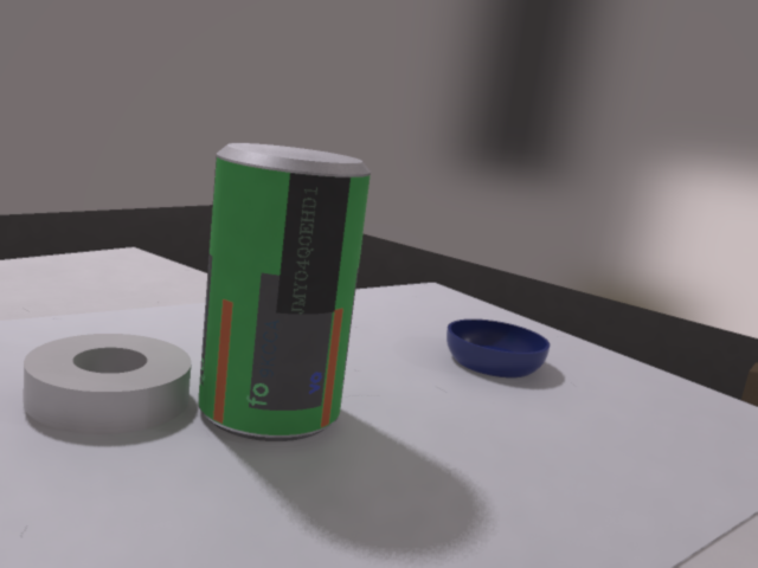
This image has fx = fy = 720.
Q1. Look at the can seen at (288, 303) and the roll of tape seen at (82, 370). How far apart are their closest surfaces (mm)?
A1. 5 mm

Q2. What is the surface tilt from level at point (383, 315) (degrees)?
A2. 0°

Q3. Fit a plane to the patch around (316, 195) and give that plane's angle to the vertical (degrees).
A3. 0°

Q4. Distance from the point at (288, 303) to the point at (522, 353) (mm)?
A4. 176 mm

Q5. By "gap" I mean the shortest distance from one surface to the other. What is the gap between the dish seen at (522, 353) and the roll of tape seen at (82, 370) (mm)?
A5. 161 mm

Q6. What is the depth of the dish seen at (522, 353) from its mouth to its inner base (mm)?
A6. 16 mm

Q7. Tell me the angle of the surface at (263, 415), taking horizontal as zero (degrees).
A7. 90°

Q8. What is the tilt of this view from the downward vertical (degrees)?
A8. 76°

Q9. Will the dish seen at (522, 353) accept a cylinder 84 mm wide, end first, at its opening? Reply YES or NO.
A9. NO

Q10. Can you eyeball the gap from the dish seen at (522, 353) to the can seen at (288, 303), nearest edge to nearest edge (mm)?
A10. 101 mm

